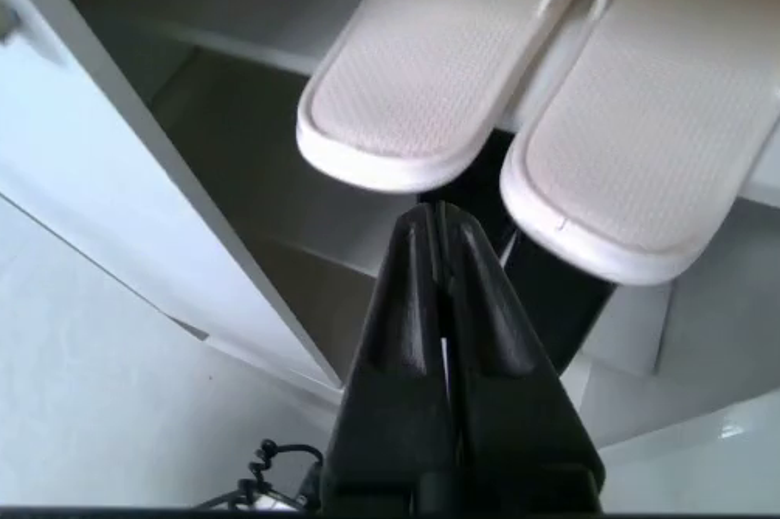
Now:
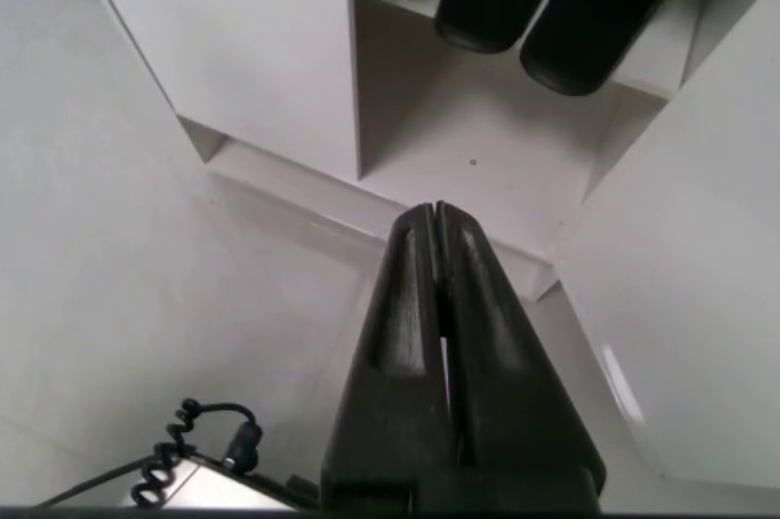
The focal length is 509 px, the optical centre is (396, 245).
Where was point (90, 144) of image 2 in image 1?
[101, 309]
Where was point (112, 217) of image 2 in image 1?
[116, 389]
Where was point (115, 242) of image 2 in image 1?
[117, 417]
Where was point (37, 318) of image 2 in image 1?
[40, 500]
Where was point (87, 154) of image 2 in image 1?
[98, 320]
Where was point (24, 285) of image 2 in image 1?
[30, 464]
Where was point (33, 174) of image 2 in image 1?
[47, 343]
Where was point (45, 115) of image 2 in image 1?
[63, 279]
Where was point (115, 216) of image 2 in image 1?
[119, 387]
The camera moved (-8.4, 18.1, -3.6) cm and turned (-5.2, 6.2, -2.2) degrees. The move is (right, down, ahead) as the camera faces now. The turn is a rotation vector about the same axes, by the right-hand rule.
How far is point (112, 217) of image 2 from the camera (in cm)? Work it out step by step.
Match in image 1: (116, 389)
Lens distortion: small
Without the rotation = (116, 389) rotated by (5.2, -6.2, 2.2) degrees = (42, 336)
Parallax in y = 336 - 217 = 119 px
Pixels from centre = 336 - 245 = 91 px
Depth = (focal length * move down - pixels from centre * move ahead) / parallax = (509 * 18.1 - 91 * (-3.6)) / 119 = (9212.9 - (-327.6)) / 119 = 9540.5 / 119 = 80.2 cm
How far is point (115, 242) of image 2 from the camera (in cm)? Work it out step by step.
Match in image 1: (117, 417)
Lens distortion: small
Without the rotation = (117, 417) rotated by (5.2, -6.2, 2.2) degrees = (43, 365)
Parallax in y = 365 - 242 = 123 px
Pixels from centre = 365 - 245 = 120 px
Depth = (focal length * move down - pixels from centre * move ahead) / parallax = (509 * 18.1 - 120 * (-3.6)) / 123 = (9212.9 - (-432)) / 123 = 9644.9 / 123 = 78.4 cm
